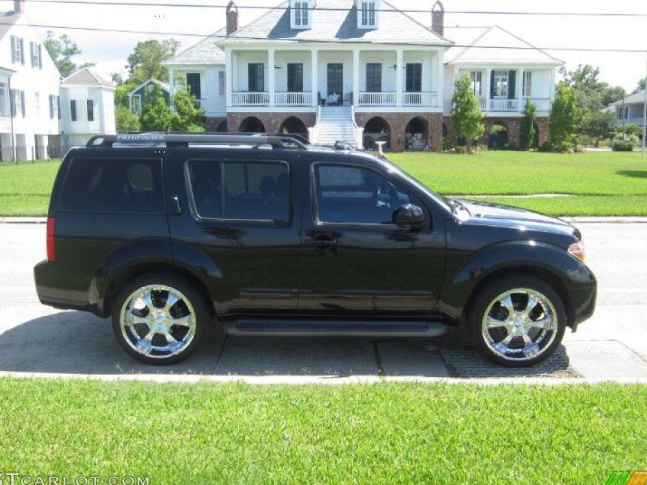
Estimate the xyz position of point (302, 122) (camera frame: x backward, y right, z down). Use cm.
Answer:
(-4355, -128, -737)

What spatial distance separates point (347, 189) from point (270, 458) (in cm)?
280

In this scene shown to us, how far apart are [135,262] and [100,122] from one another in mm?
57159

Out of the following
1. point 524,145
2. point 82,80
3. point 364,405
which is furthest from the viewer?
point 82,80

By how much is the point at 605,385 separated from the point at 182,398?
9.85ft

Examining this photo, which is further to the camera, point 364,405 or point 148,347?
point 148,347

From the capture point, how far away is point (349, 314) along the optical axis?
615 cm

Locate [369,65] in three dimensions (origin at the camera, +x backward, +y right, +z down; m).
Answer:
(-43.54, 2.84, -10.89)

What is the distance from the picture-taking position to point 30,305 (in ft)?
27.4

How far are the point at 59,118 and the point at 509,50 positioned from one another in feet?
118

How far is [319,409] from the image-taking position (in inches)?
182

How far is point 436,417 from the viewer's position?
448 cm

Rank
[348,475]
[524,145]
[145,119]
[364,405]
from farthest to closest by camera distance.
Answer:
[524,145] → [145,119] → [364,405] → [348,475]

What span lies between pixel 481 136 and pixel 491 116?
4.74 ft

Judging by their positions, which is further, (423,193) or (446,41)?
(446,41)

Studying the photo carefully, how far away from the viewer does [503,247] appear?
5.94m

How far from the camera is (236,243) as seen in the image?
6045 mm

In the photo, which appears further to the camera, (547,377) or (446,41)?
(446,41)

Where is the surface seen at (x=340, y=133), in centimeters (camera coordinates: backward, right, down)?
(-3848, 94, -593)

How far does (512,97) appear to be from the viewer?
4734 centimetres

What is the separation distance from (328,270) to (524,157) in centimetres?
3464

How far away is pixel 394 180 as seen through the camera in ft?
20.0

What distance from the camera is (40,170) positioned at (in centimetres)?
3439
